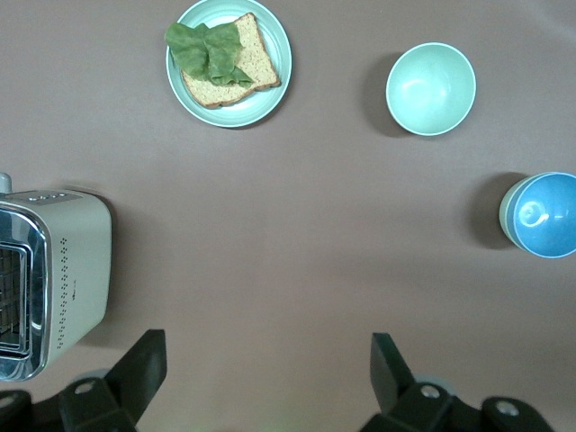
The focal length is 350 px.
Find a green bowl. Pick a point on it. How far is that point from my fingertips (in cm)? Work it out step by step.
Where the fingertips would meet: at (268, 351), depth ≈ 16.4 cm
Green bowl: at (430, 85), depth ≈ 56.2 cm
Ahead = object depth - fingertip depth = 56.2 - 16.4 = 39.8 cm
Right of the fingertips ≈ 23.7 cm
Down from the fingertips ≈ -28.0 cm
Straight-line distance = √(ahead² + right² + down²) = √(39.8² + 23.7² + (-28.0)²) = 54.1 cm
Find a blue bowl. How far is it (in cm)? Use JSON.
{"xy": [538, 206], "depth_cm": 58.3}
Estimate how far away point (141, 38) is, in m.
0.568
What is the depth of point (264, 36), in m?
0.556
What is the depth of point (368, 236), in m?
0.616
